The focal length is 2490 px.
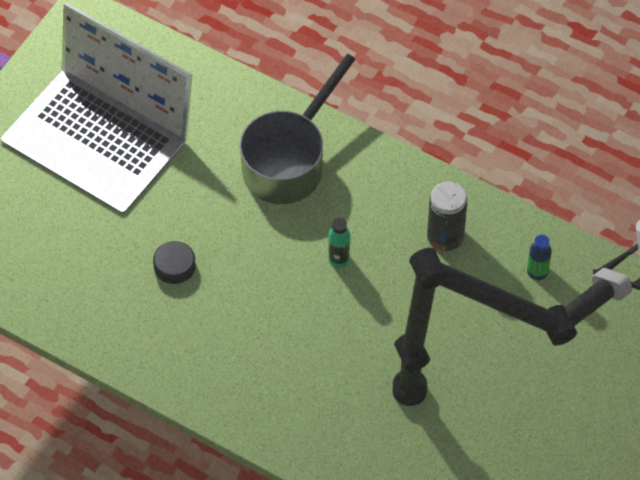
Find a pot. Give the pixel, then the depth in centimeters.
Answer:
(287, 149), 515.3 centimeters

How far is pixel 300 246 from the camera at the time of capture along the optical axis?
503.2 cm

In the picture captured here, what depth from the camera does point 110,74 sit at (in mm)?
5157

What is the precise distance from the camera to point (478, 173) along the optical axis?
20.232 ft

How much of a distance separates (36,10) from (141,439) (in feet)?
4.221

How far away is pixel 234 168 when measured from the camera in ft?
16.840

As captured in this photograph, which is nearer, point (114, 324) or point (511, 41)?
point (114, 324)

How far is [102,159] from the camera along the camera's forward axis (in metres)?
5.130

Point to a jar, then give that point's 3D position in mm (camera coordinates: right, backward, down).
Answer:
(447, 216), at (252, -4912, -46)

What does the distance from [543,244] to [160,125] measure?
2.796 ft

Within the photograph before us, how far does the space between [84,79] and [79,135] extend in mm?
134

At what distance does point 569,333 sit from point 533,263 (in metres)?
0.380

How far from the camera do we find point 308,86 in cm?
630.7

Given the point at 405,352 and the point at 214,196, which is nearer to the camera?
the point at 405,352

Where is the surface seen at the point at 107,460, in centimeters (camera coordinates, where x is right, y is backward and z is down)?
(-49.0, -574.4, 50.9)

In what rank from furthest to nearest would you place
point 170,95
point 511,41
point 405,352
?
point 511,41
point 170,95
point 405,352

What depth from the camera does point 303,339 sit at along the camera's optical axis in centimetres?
491.7

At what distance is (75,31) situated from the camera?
5.135 meters

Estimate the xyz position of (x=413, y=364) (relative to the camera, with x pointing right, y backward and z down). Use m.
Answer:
(0.177, -4.702, 0.235)
